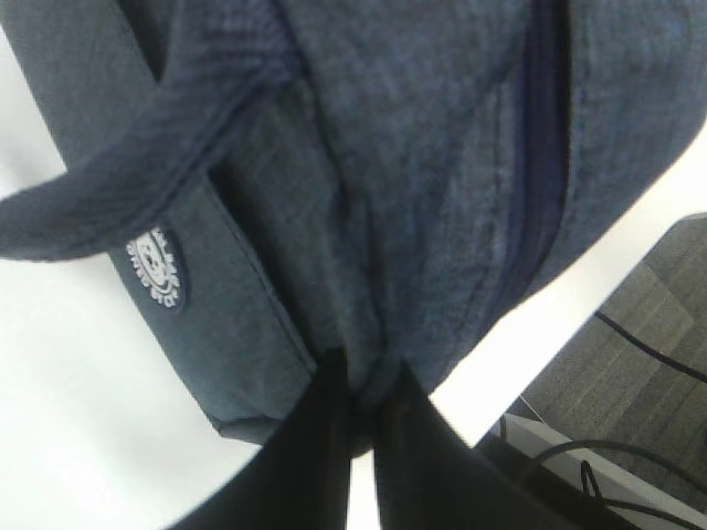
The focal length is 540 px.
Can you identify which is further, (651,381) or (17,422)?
(651,381)

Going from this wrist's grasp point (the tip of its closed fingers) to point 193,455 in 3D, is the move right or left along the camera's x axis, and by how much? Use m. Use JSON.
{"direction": "left", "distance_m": 0.068}

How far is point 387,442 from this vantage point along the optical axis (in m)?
0.090

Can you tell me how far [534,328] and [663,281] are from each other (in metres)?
1.164

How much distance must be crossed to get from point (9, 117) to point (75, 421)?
13.1 cm

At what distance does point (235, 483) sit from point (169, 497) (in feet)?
0.563

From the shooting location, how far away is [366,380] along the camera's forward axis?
0.337ft

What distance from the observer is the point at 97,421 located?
0.713 feet

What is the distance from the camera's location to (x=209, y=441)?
22.6 cm

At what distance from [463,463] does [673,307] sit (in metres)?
1.394

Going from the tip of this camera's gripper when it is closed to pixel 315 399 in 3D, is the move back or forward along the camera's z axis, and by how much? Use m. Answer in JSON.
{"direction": "back", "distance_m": 0.026}

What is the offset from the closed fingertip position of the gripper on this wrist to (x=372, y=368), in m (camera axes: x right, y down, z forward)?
(0.001, -0.012, -0.017)

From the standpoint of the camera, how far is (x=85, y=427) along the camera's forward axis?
0.216 metres

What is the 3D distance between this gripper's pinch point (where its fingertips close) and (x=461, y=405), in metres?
0.153

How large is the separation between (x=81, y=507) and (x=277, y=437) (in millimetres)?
171

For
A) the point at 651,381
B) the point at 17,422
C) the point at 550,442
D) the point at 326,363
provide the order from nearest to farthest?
the point at 326,363 → the point at 17,422 → the point at 550,442 → the point at 651,381

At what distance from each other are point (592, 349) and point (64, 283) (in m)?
1.159

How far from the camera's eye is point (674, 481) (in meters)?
1.142

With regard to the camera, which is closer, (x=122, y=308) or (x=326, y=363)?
(x=326, y=363)

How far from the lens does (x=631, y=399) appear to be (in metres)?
1.192

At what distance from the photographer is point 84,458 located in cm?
21.3

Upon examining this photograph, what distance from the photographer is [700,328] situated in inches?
50.28

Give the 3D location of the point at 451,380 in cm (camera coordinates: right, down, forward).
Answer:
(4.7, 6.4, 26.1)

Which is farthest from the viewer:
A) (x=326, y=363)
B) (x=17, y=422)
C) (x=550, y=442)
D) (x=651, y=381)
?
(x=651, y=381)

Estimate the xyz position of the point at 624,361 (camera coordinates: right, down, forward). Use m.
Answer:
(0.594, 0.251, 1.201)

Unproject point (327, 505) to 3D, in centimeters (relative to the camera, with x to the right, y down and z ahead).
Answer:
(-0.3, 3.2, 6.8)

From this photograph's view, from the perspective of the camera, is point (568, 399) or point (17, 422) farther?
point (568, 399)
